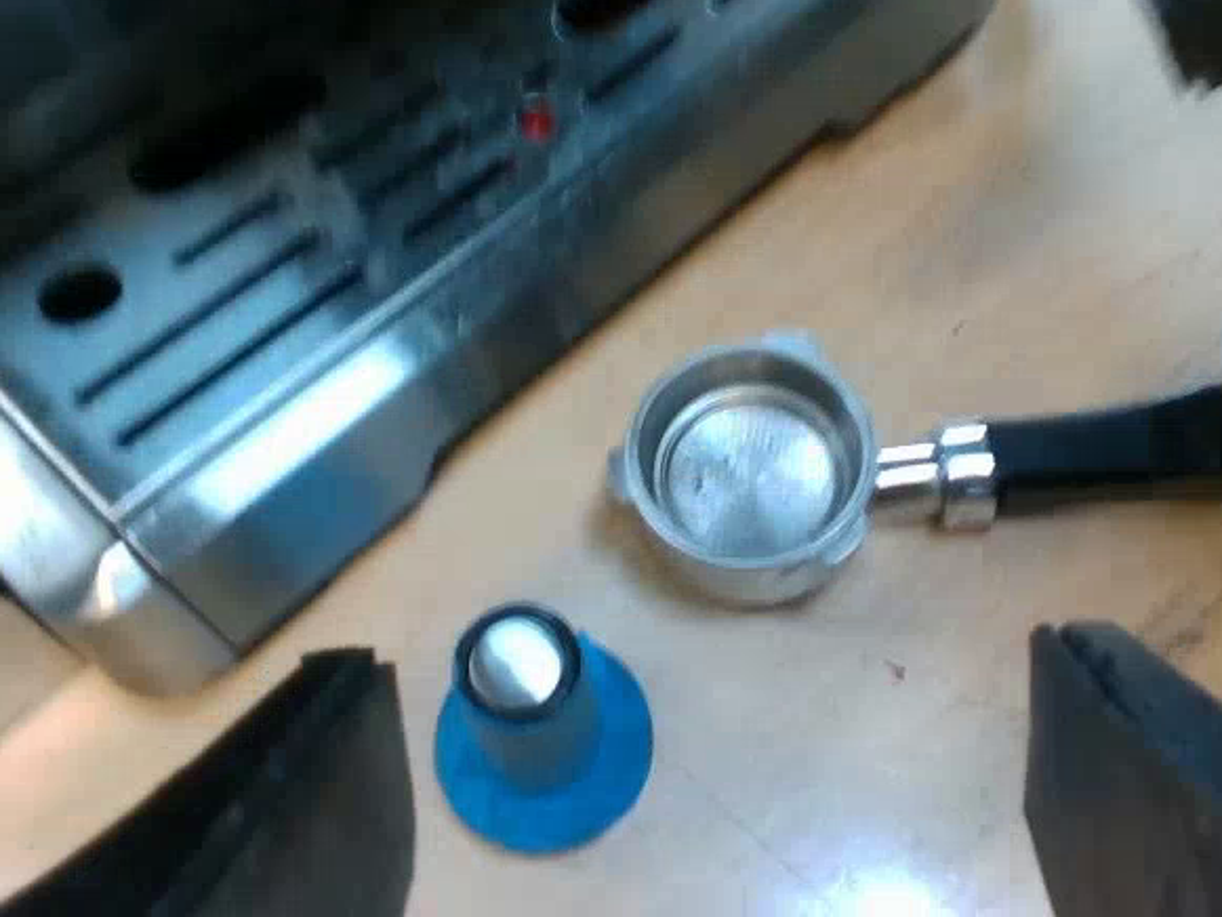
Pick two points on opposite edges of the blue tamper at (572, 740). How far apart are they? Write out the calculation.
Physical size ≈ 5.0 cm
Opposite edges: (442, 707), (650, 761)
Size in the image = √((650 - 442)² + (761 - 707)²) = 215 px
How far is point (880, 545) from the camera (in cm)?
33.0
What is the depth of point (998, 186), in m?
0.387
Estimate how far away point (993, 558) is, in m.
0.329
